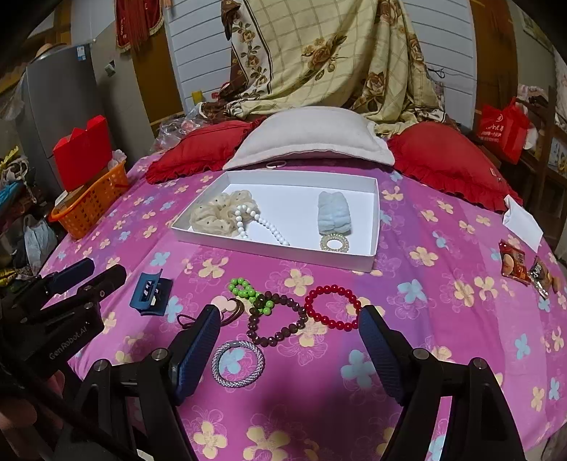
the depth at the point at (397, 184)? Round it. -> about 42 cm
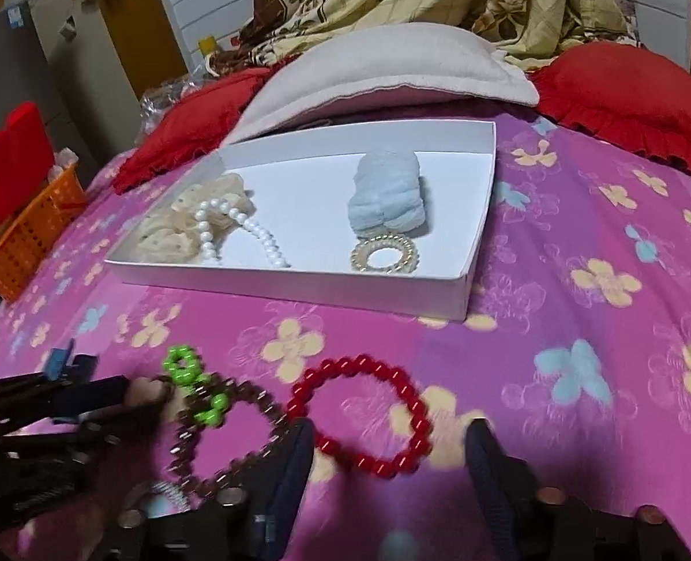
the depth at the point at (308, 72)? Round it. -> about 43 cm
